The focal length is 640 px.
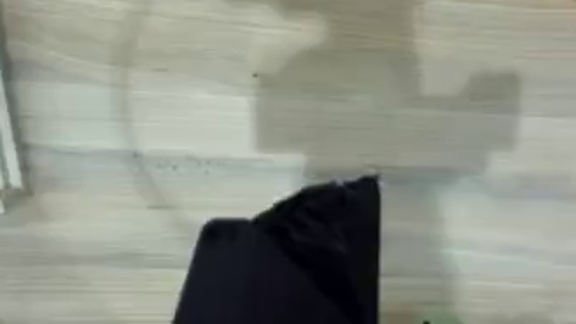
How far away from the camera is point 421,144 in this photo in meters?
0.487

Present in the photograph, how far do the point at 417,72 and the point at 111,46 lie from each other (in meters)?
0.225

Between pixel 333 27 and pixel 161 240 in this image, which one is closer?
pixel 333 27

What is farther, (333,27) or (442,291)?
(442,291)

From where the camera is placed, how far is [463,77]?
18.72 inches

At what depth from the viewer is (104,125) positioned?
0.494 meters

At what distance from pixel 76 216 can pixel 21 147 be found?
6.3 cm

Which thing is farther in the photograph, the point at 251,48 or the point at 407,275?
the point at 407,275

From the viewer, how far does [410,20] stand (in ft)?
1.537

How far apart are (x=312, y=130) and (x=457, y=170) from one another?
119 mm

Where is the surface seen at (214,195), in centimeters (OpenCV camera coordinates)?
(-5.5, 2.5, 50.2)

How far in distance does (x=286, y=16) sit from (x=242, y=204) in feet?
0.481

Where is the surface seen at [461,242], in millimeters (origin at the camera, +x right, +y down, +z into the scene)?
(140, 65, 503)

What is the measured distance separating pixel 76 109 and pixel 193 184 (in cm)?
10.0

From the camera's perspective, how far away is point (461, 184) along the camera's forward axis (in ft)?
1.617

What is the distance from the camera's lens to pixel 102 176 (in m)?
0.502

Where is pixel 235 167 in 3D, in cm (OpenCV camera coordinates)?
(-3.9, 0.4, 49.7)

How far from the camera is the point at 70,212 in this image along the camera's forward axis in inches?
20.01

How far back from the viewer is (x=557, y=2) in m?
0.461

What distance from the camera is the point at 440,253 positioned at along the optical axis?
50.5cm

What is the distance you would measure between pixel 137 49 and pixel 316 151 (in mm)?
149
